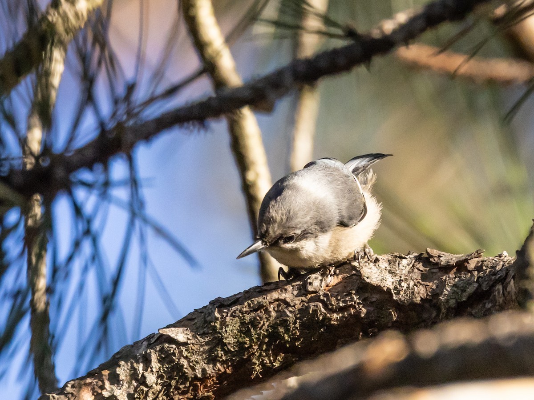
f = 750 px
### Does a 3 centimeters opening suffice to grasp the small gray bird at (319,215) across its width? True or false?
false

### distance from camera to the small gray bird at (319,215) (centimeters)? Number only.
32.9

